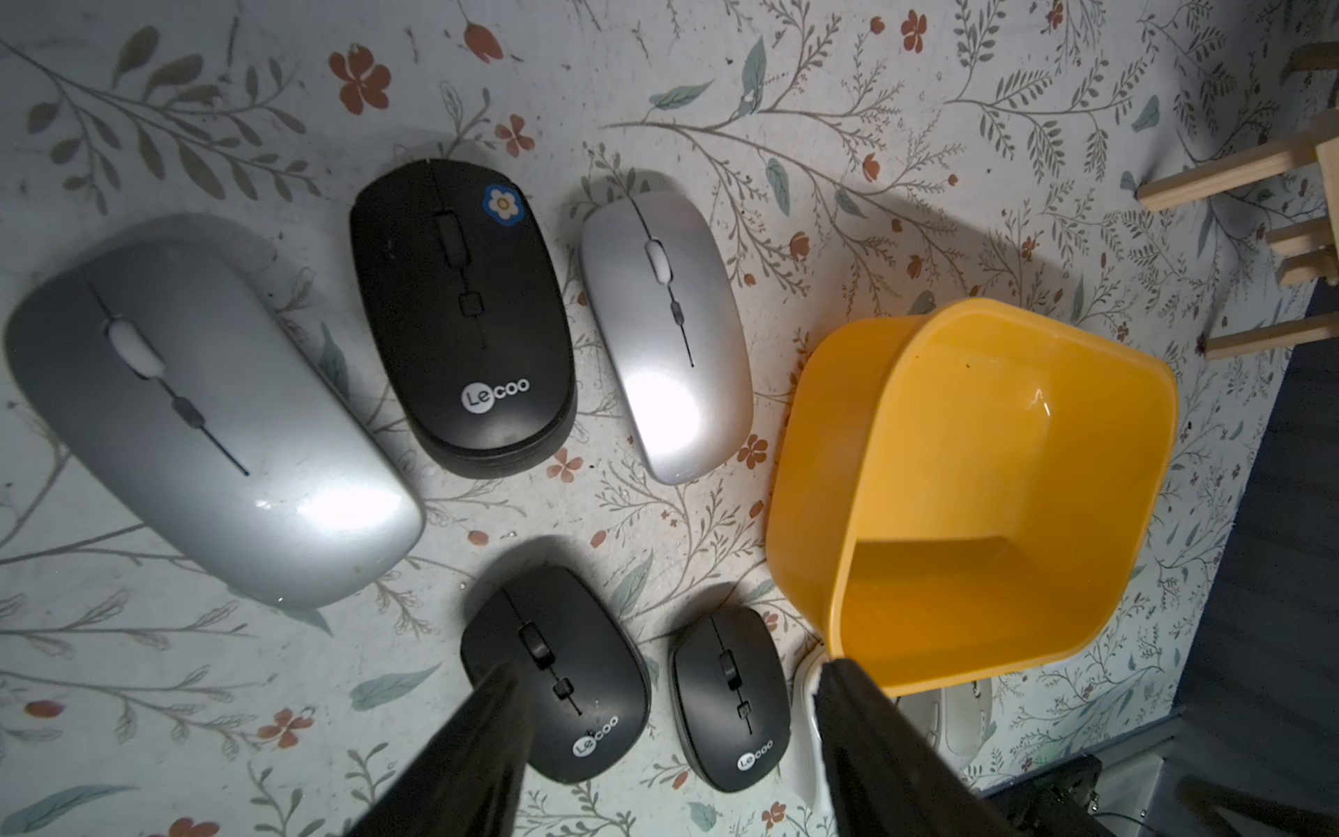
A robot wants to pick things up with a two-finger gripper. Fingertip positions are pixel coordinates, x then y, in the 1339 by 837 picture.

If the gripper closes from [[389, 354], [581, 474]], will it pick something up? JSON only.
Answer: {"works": false, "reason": "finger_hits_object"}

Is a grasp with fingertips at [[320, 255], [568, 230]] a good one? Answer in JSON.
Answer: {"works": true}

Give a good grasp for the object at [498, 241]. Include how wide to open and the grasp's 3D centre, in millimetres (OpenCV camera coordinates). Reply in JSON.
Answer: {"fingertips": [[363, 360], [577, 323]], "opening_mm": 71, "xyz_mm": [-65, -25, 163]}

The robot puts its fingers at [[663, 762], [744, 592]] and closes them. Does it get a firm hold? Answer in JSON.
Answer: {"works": false, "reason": "blocked"}

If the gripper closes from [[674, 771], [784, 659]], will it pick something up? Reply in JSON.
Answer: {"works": true}

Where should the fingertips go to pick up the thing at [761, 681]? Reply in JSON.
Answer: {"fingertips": [[660, 751], [787, 663]]}

